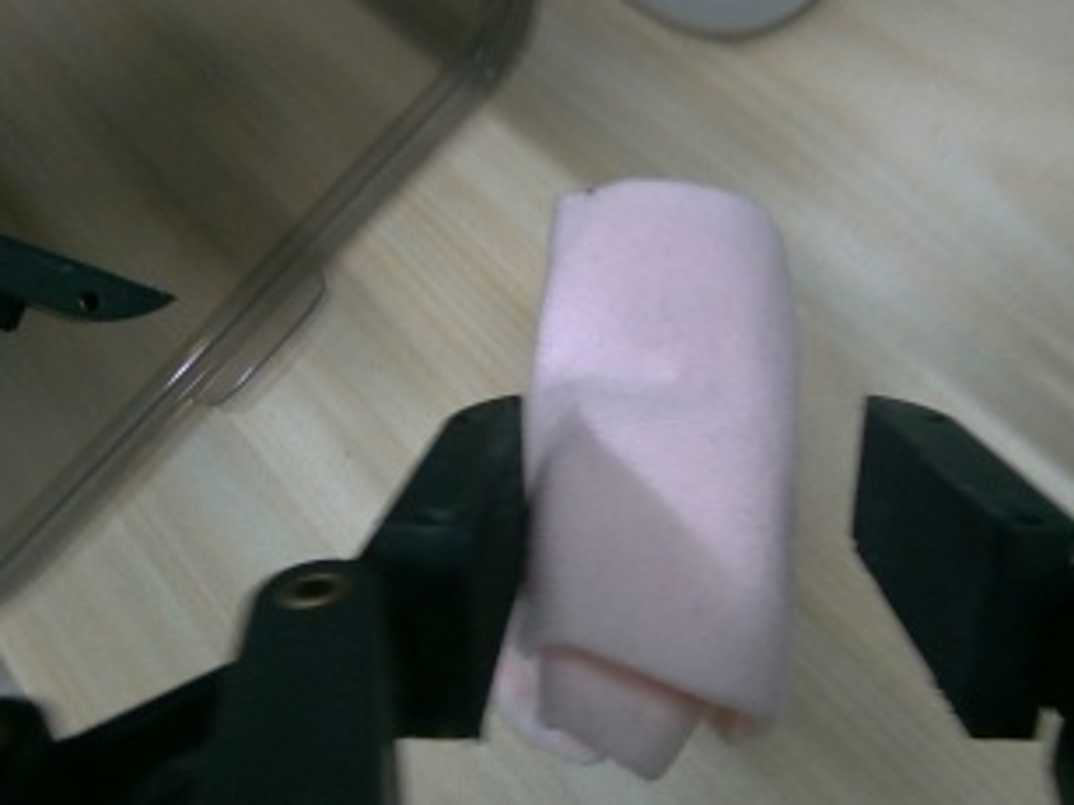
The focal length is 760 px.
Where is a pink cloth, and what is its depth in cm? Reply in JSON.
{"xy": [648, 645], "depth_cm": 9.1}
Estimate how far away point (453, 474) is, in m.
0.08
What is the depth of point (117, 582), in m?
0.18
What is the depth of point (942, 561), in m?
0.08
